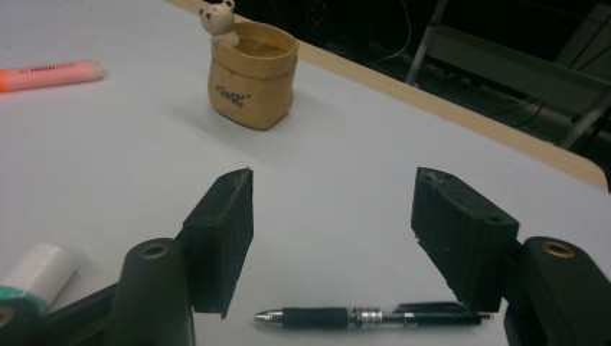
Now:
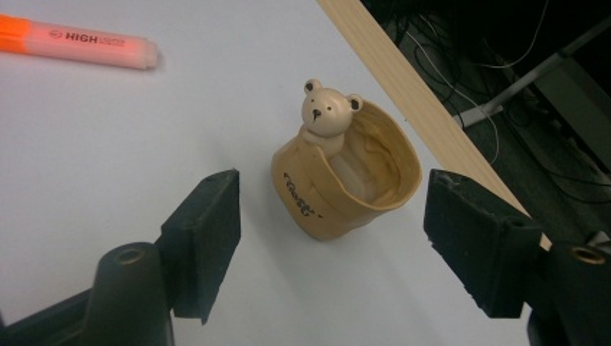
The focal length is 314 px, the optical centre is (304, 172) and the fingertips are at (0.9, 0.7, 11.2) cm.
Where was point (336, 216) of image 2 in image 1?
[259, 84]
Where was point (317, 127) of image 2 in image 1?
[213, 26]
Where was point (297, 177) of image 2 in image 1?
[223, 78]
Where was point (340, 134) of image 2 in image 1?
[232, 30]
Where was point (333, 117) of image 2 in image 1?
[219, 14]
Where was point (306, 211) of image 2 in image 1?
[239, 101]
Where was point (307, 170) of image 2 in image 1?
[225, 65]
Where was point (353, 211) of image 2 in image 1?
[264, 71]
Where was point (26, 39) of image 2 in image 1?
[3, 81]
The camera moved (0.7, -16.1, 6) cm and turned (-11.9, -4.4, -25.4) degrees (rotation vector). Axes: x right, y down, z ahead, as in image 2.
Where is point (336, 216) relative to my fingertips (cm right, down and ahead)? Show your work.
In image 1: (259, 84)
Lens distortion: small
Corrected for the turn = (259, 84) rotated by (11.9, 4.4, 25.4) degrees = (340, 4)
Disparity in y = 4 - 216 = -212 px
Pixels from centre = 4 - 172 = -168 px
Depth = (focal length * move down - pixels from centre * move ahead) / disparity = (314 * (-16.1) - (-168) * 6) / (-212) = (-5055.4 - (-1008)) / (-212) = -4047.4 / (-212) = 19.1 cm
Right of the camera = (x - centre x) * depth / focal length = (336 - 304) * 19.1 / 314 = 1.9 cm
Down from the camera = (y - centre y) * depth / focal length = (216 - 172) * 19.1 / 314 = 2.7 cm
From the fingertips = (right, down, depth) - fingertips = (1.9, 2.7, 19.1) - (0.9, 0.7, 11.2) = (1.0, 2.0, 7.9) cm
Between the fingers? no
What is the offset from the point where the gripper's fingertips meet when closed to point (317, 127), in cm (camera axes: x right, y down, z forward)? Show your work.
In image 1: (213, 26)
Lens distortion: small
Corrected for the turn = (213, 26) rotated by (11.9, 4.4, 25.4) degrees = (322, -83)
Disparity in y = -83 - 127 = -210 px
Pixels from centre = -83 - 172 = -255 px
Depth = (focal length * move down - pixels from centre * move ahead) / disparity = (314 * (-16.1) - (-255) * 6) / (-210) = (-5055.4 - (-1530)) / (-210) = -3525.4 / (-210) = 16.8 cm
Right of the camera = (x - centre x) * depth / focal length = (317 - 304) * 16.8 / 314 = 0.7 cm
Down from the camera = (y - centre y) * depth / focal length = (127 - 172) * 16.8 / 314 = -2.4 cm
From the fingertips = (right, down, depth) - fingertips = (0.7, -2.4, 16.8) - (0.9, 0.7, 11.2) = (-0.2, -3.1, 5.6) cm
Between the fingers? no
